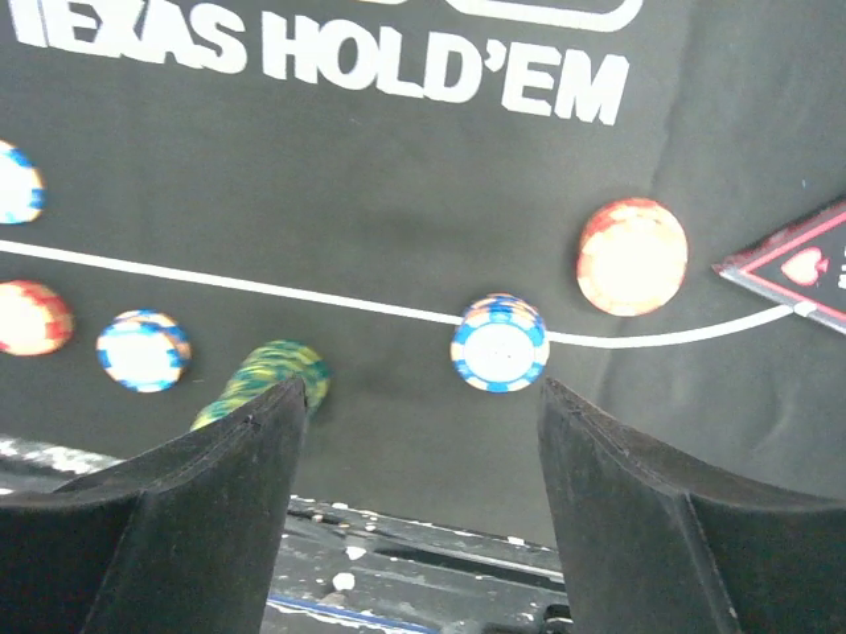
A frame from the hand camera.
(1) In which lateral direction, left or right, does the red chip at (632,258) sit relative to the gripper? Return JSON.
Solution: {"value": "right"}
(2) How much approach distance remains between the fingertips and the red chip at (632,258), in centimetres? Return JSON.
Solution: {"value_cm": 6.6}
